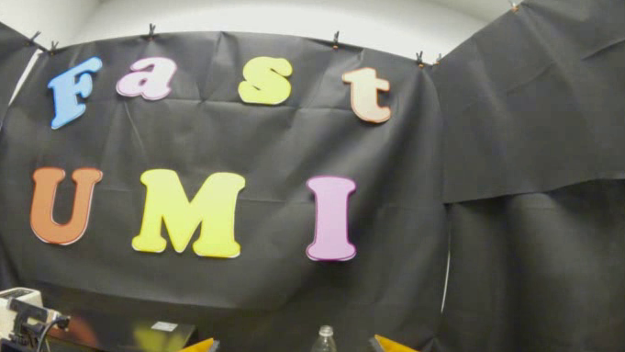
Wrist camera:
The 3D distance between the point at (357, 145) and the laptop at (130, 342) comes to 97.5 centimeters.
Measured from the camera, the laptop at (130, 342) is 39.4 centimeters away.
As for the point at (300, 80) and the point at (324, 233), the farther away is the point at (300, 80).
Comparing the point at (400, 191) with the point at (484, 287), the object at greater depth is the point at (400, 191).
Along the camera's viewing axis, the point at (63, 96) is 83.0 centimeters out.
distance from the point at (324, 233) to the point at (300, 80) is roughly 68.0 centimeters
